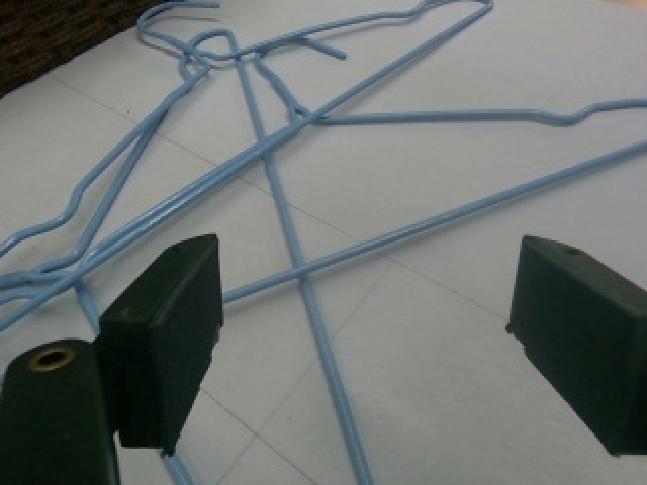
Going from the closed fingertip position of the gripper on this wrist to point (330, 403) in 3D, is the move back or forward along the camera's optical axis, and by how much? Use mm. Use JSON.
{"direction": "forward", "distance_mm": 50}

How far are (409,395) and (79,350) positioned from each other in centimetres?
12.5

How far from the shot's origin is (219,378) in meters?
0.170

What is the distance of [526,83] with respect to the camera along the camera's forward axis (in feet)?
0.907

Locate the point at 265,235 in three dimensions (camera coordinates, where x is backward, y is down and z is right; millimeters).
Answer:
(-213, -3, -28)

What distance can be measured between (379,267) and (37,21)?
286mm

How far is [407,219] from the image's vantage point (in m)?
0.214

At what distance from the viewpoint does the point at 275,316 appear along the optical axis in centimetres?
18.6

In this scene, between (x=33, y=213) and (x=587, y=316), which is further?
(x=33, y=213)

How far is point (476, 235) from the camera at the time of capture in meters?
0.206

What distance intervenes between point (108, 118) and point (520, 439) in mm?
280

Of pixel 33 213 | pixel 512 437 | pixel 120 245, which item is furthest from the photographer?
pixel 33 213

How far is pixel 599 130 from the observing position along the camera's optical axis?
9.71 inches

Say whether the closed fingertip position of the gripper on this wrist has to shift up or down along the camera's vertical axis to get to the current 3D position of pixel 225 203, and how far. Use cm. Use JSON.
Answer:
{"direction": "up", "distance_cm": 2.7}

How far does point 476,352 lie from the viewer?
17.1 centimetres

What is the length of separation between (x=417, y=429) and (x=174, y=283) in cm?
11.4

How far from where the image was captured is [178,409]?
74mm

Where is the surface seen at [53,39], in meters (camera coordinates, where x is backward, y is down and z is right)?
(-0.304, -0.141, -0.187)

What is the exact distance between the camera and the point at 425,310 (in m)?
0.183

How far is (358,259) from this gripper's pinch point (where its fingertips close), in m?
0.089

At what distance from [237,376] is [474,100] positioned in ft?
0.697

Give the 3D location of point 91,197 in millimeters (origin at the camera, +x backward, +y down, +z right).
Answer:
(-235, -24, -124)

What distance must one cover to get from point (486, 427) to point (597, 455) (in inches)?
1.43

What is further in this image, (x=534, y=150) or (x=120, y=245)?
(x=534, y=150)

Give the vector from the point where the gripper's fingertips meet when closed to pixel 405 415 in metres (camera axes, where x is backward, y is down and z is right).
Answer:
(-0.045, 0.056, 0.020)

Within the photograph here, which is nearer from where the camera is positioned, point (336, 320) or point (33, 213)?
point (336, 320)

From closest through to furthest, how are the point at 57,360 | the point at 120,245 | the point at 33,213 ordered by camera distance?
1. the point at 57,360
2. the point at 120,245
3. the point at 33,213
